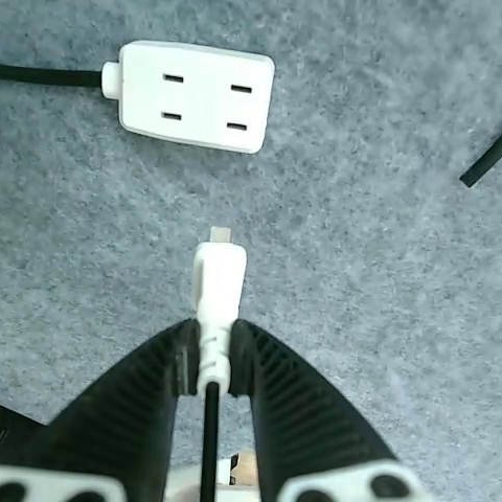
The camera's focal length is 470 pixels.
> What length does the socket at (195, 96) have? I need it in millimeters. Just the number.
61
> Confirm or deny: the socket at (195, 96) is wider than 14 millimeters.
yep
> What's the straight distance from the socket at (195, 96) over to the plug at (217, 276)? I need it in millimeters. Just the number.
69
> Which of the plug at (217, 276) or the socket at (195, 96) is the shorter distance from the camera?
plug
